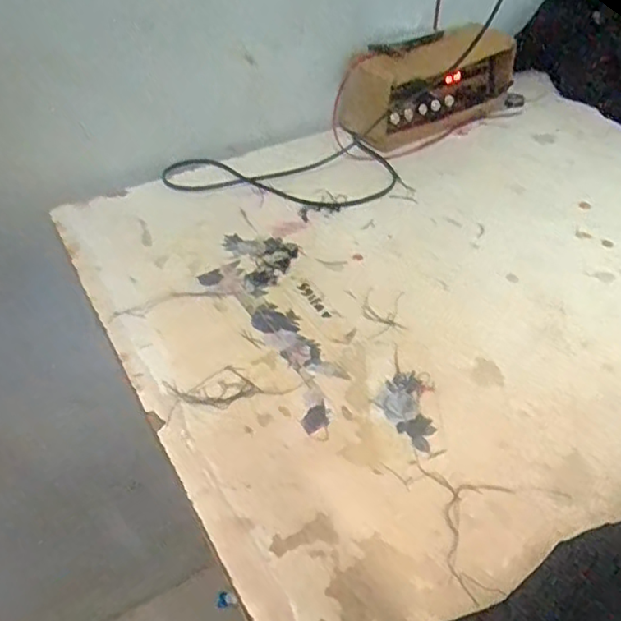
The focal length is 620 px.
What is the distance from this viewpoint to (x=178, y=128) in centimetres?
58.6

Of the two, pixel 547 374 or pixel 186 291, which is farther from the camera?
pixel 186 291

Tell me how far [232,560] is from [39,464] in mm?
566

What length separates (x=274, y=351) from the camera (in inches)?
17.52

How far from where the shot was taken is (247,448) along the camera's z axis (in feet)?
1.26

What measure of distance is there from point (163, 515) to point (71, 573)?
0.514 ft

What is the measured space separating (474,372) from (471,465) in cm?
7.5

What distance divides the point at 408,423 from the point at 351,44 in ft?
1.46

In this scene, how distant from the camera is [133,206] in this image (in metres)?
0.59

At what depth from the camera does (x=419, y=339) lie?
1.461 feet

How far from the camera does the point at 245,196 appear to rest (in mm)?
589

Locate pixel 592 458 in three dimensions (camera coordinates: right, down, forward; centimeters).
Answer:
(16.8, 8.8, 36.9)

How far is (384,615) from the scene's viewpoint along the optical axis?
309 mm

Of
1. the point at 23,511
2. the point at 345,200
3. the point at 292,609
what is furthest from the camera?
the point at 23,511

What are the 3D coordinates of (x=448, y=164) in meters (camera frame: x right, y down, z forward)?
(0.138, -0.146, 0.619)

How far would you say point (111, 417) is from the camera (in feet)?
2.73

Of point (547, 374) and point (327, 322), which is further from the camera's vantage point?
point (327, 322)

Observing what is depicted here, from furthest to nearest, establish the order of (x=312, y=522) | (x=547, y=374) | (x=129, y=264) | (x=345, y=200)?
1. (x=345, y=200)
2. (x=129, y=264)
3. (x=547, y=374)
4. (x=312, y=522)

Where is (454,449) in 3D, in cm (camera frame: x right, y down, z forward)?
(8.8, 8.5, 37.8)

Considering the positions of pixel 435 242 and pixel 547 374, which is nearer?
pixel 547 374

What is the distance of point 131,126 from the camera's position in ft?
1.76

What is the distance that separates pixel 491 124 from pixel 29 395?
0.61 meters

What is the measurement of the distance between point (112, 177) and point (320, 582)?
1.362 ft
